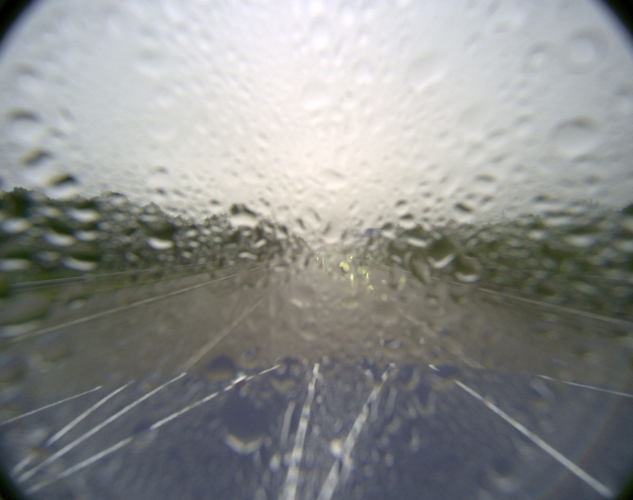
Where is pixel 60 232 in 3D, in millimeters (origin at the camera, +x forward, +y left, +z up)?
(25856, 29966, 2287)

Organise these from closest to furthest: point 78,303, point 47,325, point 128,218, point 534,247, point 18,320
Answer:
1. point 47,325
2. point 18,320
3. point 78,303
4. point 534,247
5. point 128,218

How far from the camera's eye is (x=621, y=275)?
566cm

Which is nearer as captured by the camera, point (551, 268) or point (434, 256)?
point (551, 268)

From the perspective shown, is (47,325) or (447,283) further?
(447,283)

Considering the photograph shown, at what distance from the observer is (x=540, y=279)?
6789mm

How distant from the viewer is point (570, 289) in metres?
5.82

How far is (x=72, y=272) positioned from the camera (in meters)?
32.8

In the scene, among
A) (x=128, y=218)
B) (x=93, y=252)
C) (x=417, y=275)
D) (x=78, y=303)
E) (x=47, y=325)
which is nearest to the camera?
(x=47, y=325)

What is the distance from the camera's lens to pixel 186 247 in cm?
5051

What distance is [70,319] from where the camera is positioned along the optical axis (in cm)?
605

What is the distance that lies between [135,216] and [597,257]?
54.8 metres

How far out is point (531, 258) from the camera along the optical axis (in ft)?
25.8

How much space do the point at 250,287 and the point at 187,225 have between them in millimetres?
47100

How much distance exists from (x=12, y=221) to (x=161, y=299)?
40.2m

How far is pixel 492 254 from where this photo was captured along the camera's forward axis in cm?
950

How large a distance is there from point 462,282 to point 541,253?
9.23ft

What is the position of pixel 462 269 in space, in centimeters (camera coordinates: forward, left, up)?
(1020, -666, -80)

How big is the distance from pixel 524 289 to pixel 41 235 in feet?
150

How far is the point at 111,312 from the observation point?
21.6ft

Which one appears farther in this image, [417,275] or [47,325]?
[417,275]

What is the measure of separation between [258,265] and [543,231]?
76.6 feet

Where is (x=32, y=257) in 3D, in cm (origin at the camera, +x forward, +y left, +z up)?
(3149, 4036, -68)
